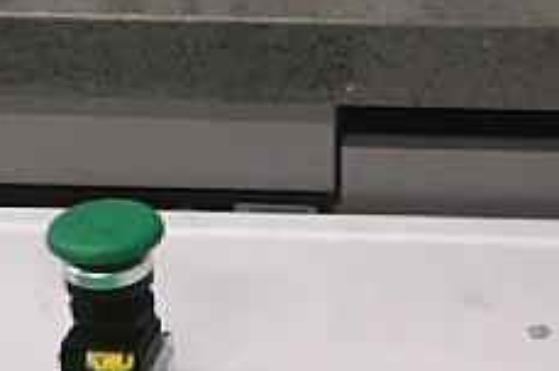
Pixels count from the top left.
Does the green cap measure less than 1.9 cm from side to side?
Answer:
No
